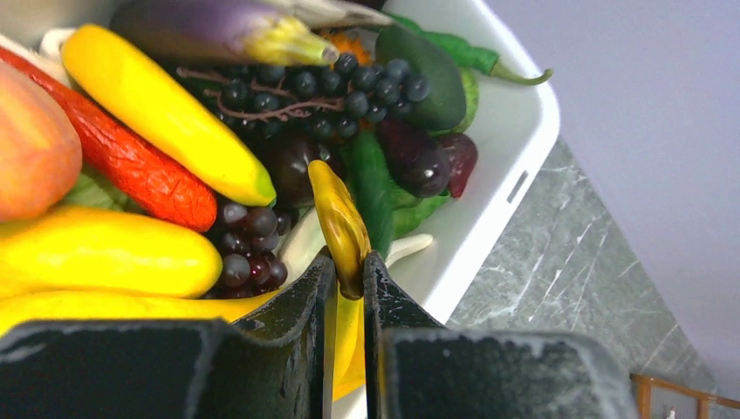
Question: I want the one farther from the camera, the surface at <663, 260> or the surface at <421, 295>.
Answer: surface at <663, 260>

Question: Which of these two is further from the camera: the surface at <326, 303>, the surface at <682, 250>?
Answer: surface at <682, 250>

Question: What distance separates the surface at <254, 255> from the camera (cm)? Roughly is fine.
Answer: 25

